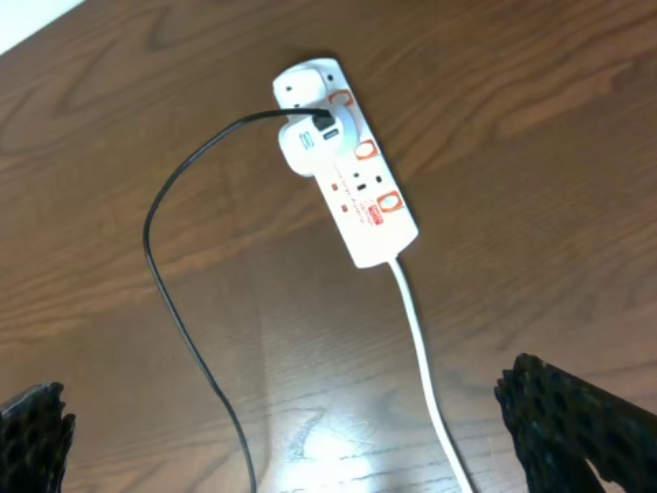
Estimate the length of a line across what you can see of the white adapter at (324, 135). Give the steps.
Physical size ≈ 20.5 cm
Edges: (291, 67), (386, 261)
Size in the image = √((386 − 291)² + (261 − 67)²) = 216 px
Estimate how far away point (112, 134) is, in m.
0.508
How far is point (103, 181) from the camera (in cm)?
51.1
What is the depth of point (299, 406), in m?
0.449
